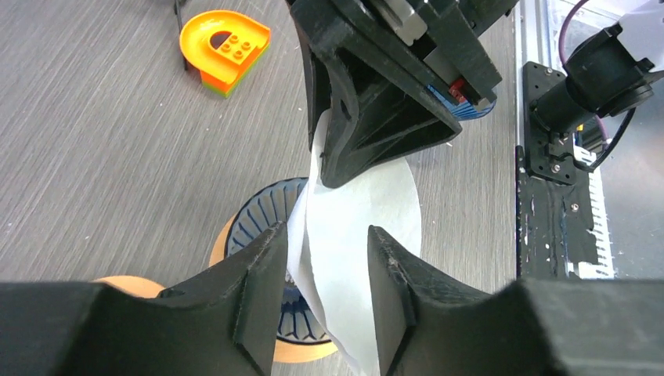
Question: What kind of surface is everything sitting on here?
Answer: Things are sitting on a grey surface with a wood-grain look.

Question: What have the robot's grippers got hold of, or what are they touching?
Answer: The gripper at the top is pinching a thin white sheet that looks like paper, which also hangs between the jaws at the bottom.

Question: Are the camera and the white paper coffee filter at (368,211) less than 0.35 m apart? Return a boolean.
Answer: True

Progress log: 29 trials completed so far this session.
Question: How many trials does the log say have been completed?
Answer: 29 trials

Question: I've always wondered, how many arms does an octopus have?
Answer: Eight arms

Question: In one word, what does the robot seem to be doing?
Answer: Handling

